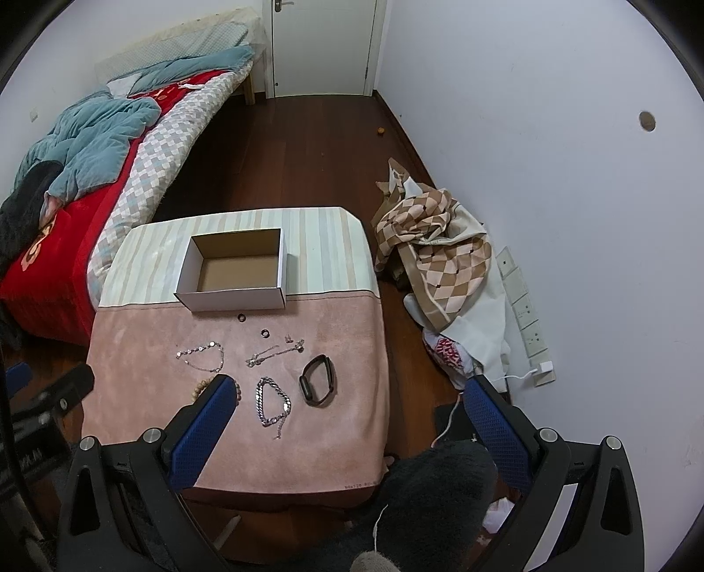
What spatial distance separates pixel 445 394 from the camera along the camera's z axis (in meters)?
0.834

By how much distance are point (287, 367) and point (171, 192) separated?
4.538 feet

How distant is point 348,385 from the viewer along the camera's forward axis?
40.3cm

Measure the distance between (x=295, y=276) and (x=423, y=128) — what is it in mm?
1272

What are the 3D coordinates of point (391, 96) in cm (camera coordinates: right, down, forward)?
(30.8, -150.4, 159.3)

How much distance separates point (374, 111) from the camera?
177.1 cm

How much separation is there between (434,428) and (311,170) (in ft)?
4.340

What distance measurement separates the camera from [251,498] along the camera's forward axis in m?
0.306

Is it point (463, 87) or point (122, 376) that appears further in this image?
point (463, 87)

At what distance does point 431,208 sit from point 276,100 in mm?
1963

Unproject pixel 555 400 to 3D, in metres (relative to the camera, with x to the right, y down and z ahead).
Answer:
(0.572, 0.283, 0.555)

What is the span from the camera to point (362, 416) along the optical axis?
0.382 m

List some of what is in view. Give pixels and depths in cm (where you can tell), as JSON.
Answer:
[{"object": "small table", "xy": [132, 409], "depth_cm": 33.1}, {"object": "checked cloth", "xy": [440, 247], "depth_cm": 86.3}, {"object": "bed", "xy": [66, 229]}, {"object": "white door", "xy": [323, 44]}]

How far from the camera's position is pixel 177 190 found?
119.6 cm

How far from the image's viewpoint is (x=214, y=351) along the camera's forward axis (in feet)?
1.328

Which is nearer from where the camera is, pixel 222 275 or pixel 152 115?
pixel 222 275

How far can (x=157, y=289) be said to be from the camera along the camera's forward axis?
1.456 feet

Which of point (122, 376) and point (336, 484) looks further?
point (122, 376)
